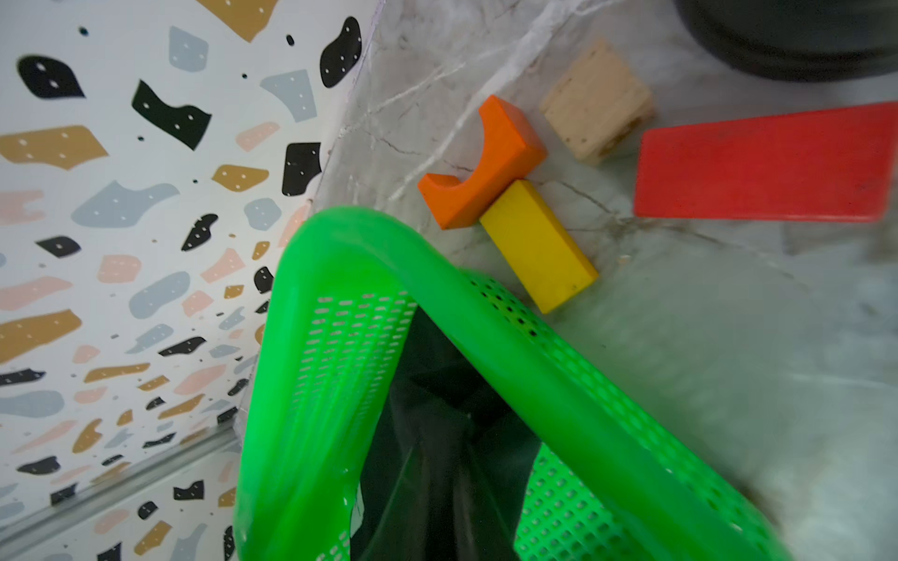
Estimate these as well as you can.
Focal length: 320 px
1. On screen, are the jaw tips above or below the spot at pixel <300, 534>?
above
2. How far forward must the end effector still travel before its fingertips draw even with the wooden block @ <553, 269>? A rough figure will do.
8 centimeters
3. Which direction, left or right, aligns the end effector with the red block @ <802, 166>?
right
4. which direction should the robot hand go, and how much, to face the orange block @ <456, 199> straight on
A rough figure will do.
right: 1 centimeter; up: 5 centimeters
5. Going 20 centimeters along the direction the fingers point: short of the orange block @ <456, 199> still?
no
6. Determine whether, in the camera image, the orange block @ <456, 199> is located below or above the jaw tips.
above
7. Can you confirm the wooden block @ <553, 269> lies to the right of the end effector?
yes
